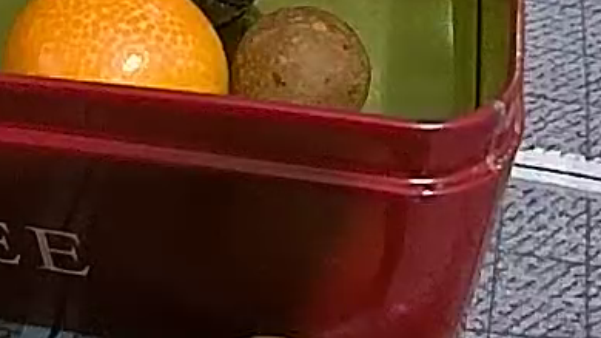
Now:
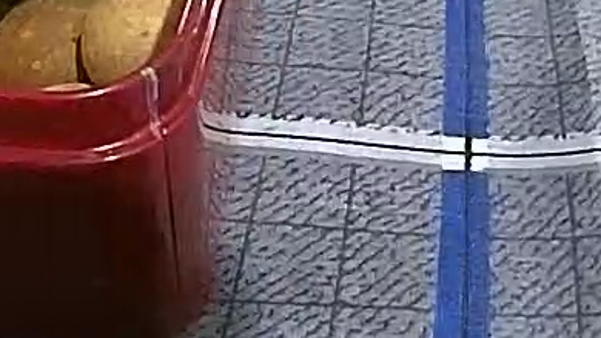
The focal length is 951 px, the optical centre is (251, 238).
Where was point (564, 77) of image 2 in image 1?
out of view
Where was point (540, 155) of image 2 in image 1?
out of view
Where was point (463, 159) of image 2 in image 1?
out of view
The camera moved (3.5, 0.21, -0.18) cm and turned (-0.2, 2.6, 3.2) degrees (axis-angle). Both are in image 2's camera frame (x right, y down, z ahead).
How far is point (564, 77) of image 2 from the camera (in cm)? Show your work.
In image 1: out of view, so can't triangulate
Depth ≈ 18.7 cm
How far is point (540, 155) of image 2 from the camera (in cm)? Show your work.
In image 1: out of view, so can't triangulate
Depth ≈ 17.3 cm
